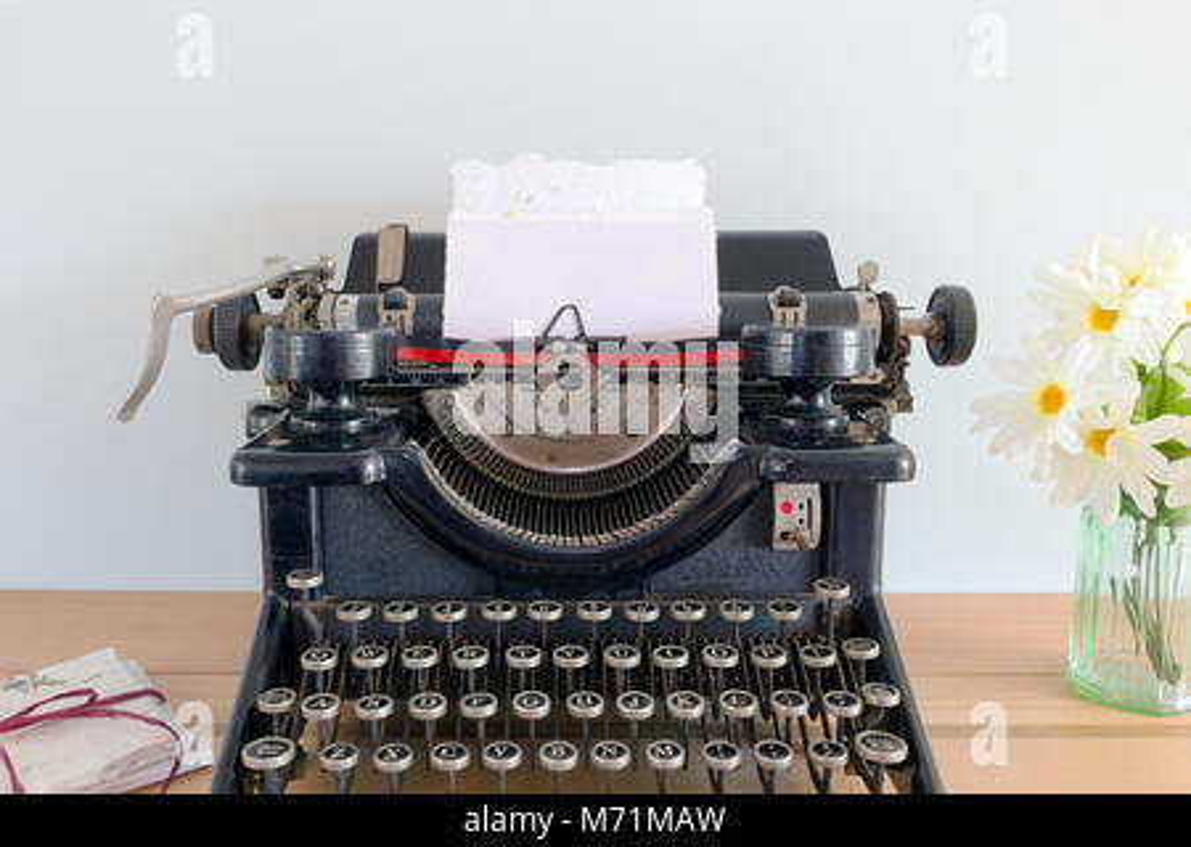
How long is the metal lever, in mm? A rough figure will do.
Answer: 113 millimeters end to end.
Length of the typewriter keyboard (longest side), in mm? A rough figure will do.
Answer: Estimated 272 millimeters.
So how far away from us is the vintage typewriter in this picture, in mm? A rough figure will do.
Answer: Depth: 703 millimeters.
